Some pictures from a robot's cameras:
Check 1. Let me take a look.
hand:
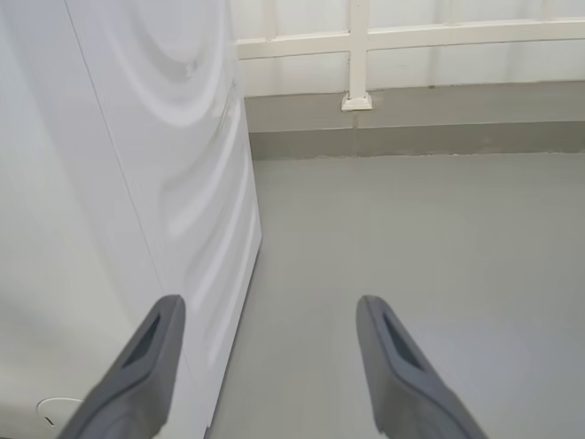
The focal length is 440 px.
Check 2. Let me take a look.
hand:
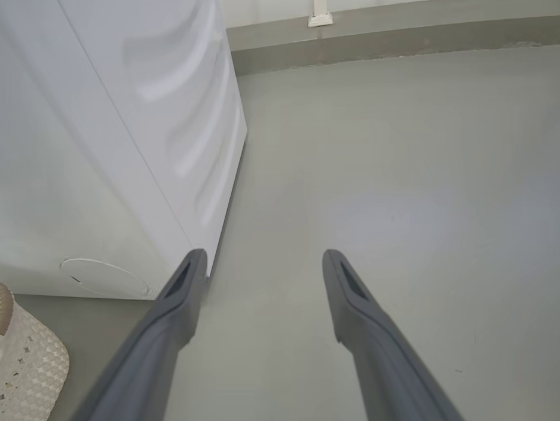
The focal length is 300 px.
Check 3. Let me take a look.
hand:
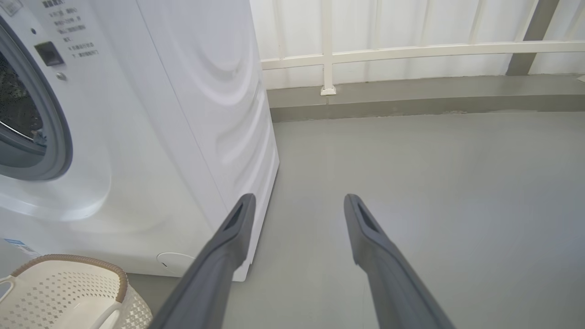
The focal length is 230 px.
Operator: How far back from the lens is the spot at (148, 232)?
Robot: about 35.8 centimeters
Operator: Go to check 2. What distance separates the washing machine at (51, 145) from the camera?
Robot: about 18.6 centimeters
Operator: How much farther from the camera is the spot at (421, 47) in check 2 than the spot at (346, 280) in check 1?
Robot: 10.2 centimeters
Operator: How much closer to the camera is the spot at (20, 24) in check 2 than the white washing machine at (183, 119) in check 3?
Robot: 12.3 centimeters
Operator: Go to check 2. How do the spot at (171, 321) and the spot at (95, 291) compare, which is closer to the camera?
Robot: the spot at (171, 321)
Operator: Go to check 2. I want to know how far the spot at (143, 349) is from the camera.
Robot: about 6.1 centimeters
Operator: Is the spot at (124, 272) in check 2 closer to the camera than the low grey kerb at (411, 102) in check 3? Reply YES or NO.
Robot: YES
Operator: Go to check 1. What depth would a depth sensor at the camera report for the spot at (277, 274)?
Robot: about 69.1 centimeters
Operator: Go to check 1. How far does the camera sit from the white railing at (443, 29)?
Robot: about 93.2 centimeters
